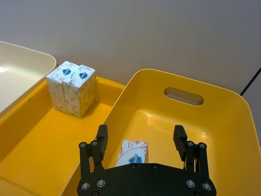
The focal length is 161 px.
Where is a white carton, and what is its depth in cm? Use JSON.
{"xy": [132, 153], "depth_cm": 20.7}
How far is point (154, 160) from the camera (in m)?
0.312
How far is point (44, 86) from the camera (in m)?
0.328
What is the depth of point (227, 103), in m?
0.296
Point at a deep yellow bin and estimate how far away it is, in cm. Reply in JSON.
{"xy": [228, 122], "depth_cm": 30.1}
